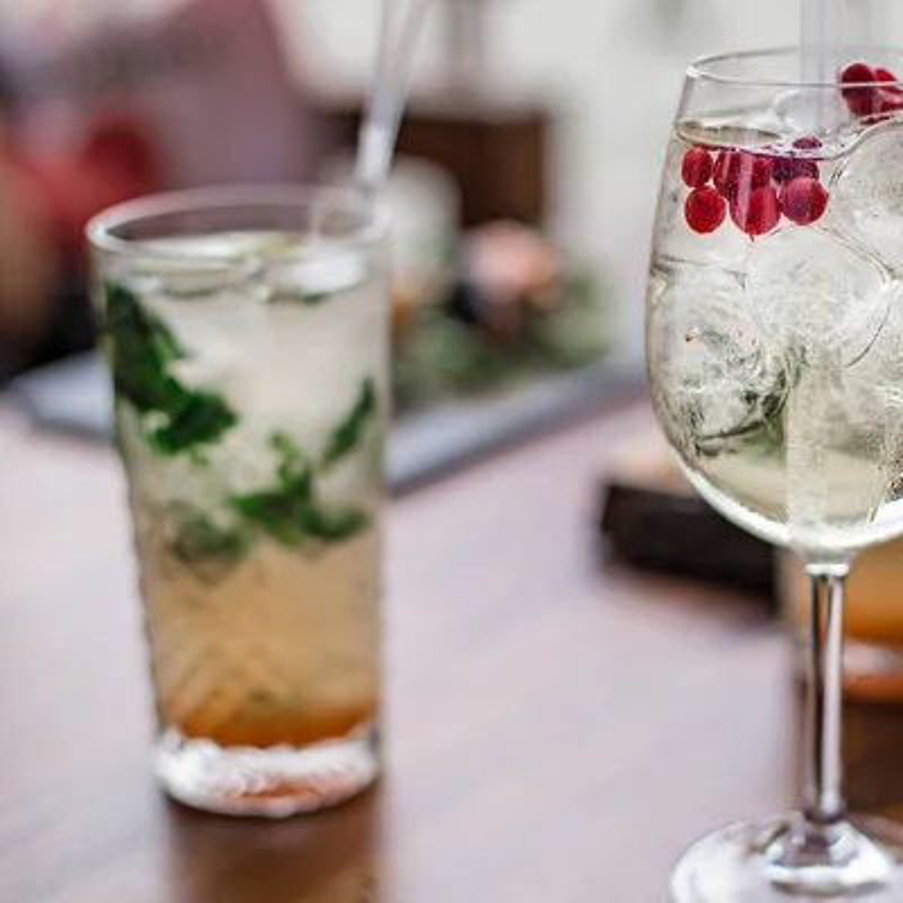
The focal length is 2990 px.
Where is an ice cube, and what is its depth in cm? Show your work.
Pixel: (707, 355)
Edges: (687, 267), (723, 434)
Size in pixels = sqrt((723 - 687)^2 + (434 - 267)^2) = 171 px
True size ≈ 3.8 cm
Distance from the camera = focal length * true size / size in pixels = 2990 * 3.8 / 171 = 66.4 cm
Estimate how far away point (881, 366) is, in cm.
65.6
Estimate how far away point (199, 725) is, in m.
0.75
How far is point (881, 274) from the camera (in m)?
0.65
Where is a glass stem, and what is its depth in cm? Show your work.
Pixel: (825, 703)
Edges: (822, 838), (827, 565)
Size in pixels = sqrt((827 - 822)^2 + (838 - 565)^2) = 273 px
True size ≈ 6.5 cm
Distance from the camera = focal length * true size / size in pixels = 2990 * 6.5 / 273 = 71.2 cm
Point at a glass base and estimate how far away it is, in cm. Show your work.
Pixel: (265, 775)
Edges: (156, 775), (378, 770)
Size in pixels = sqrt((378 - 156)^2 + (775 - 770)^2) = 222 px
True size ≈ 5.5 cm
Distance from the camera = focal length * true size / size in pixels = 2990 * 5.5 / 222 = 74.1 cm
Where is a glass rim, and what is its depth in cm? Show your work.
Pixel: (229, 202)
Edges: (86, 224), (384, 208)
Size in pixels = sqrt((384 - 86)^2 + (224 - 208)^2) = 298 px
True size ≈ 7.6 cm
Distance from the camera = focal length * true size / size in pixels = 2990 * 7.6 / 298 = 76.3 cm
